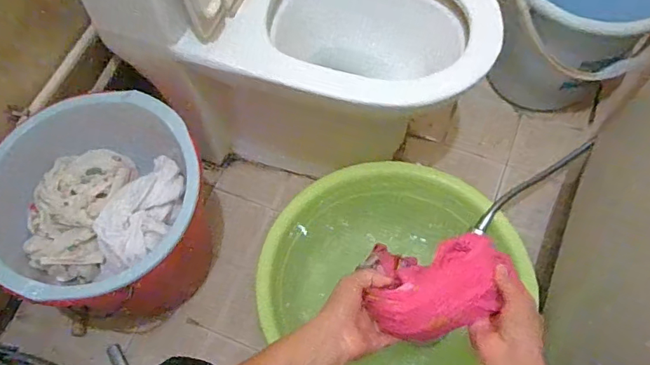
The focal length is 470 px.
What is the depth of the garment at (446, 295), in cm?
53.7
